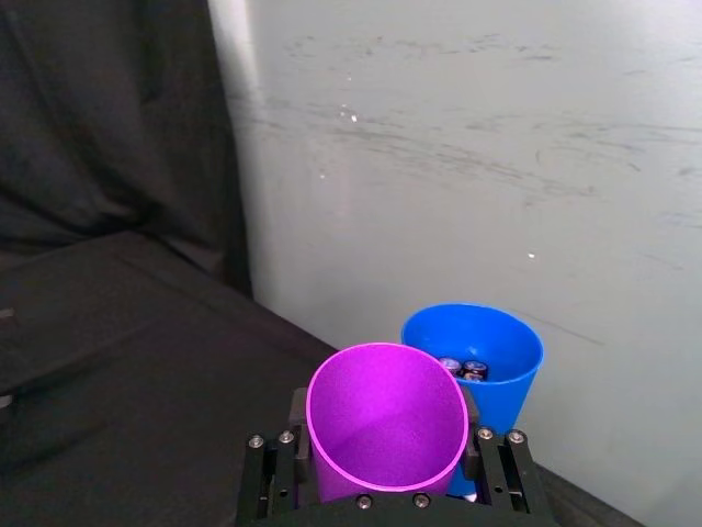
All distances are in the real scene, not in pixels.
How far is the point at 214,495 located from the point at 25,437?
186 millimetres

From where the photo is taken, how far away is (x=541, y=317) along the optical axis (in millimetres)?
581

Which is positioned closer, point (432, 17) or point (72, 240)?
point (432, 17)

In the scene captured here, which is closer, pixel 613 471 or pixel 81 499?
pixel 81 499

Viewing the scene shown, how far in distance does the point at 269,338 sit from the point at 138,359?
0.138 meters

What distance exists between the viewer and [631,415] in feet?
1.771

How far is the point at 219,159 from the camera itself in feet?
2.421

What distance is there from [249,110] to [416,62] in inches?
16.68

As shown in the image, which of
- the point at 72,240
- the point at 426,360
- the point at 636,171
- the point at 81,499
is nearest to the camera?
the point at 426,360

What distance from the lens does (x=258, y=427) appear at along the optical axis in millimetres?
377

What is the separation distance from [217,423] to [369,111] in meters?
0.492

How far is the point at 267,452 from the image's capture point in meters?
0.137

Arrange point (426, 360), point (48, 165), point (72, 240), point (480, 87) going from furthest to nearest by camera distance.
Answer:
point (72, 240) > point (48, 165) > point (480, 87) > point (426, 360)

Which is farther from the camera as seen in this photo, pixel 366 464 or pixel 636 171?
pixel 636 171

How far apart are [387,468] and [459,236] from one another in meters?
0.492

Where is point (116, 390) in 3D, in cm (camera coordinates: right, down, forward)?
(-22.7, 12.3, 41.7)

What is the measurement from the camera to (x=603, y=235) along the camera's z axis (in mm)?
488

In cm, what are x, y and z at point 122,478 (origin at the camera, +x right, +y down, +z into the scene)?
(-17.8, 16.7, 33.4)

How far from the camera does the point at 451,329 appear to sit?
8.83 inches

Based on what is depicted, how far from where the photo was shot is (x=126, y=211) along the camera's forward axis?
2.324 ft

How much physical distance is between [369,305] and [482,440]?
69.2 centimetres

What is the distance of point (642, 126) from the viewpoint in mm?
426

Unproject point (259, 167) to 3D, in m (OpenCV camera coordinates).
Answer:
(-0.194, -0.207, 0.924)
